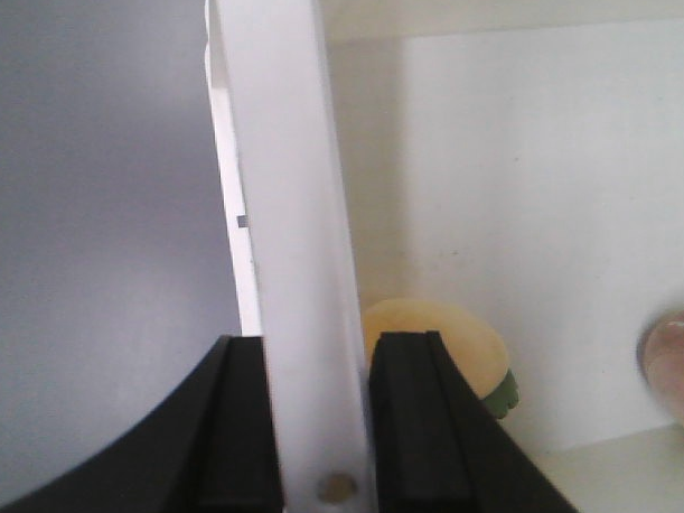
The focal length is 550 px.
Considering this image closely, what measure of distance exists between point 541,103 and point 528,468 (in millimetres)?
305

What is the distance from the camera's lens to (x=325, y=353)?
83 mm

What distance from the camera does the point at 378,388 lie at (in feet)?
0.305

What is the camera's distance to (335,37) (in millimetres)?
300

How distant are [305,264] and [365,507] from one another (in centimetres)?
3.6

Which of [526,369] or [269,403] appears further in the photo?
[526,369]

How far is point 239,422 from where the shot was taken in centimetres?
8.5

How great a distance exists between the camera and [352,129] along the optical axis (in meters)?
0.313

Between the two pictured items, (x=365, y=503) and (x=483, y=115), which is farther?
(x=483, y=115)

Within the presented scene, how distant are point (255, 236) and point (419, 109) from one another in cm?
25.9

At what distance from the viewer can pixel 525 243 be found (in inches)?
13.37

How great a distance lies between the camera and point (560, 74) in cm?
33.8

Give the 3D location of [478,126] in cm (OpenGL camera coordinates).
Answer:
(8.2, 7.8, -33.0)

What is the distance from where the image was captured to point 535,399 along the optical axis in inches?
13.46

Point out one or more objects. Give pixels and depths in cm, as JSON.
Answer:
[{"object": "cream fruit", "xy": [468, 344], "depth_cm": 28.8}]

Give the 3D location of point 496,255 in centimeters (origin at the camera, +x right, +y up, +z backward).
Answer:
(9.3, 0.0, -33.5)

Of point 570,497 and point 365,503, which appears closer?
point 365,503

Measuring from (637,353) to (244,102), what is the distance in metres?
0.347
